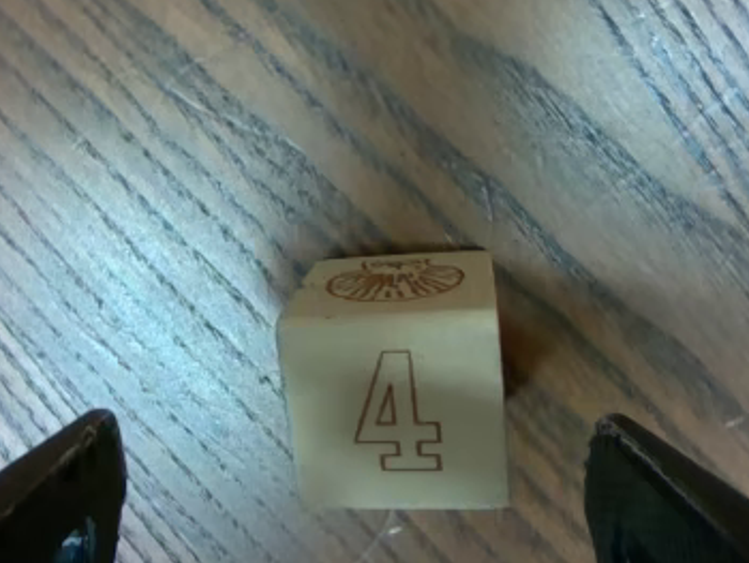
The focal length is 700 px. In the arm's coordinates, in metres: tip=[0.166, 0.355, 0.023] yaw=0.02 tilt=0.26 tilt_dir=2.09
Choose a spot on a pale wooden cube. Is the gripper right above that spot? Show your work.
Pale wooden cube: pixel (388, 328)
Going straight down, the gripper lands at: (350, 448)
Offset right in the image ≈ 0.005 m
Offset up in the image ≈ 0.018 m
Image right, in the arm's axes = (cos(yaw), sin(yaw)) = (cos(0.02), sin(0.02)) = (1.000, 0.020)
Image up, in the arm's axes = (-sin(yaw), cos(yaw)) = (-0.020, 1.000)
Move = offset right * image right + offset up * image up = 0.005 * (1.000, 0.020) + 0.018 * (-0.020, 1.000) = (0.005, 0.018) m
Target = tip + move = (0.166, 0.355) + (0.005, 0.018) = (0.171, 0.373) m
Length of the move = sqrt(0.005^2 + 0.018^2) = 0.019 m
Lined up (within 0.02 m)? 0.019 < 0.02, so yes
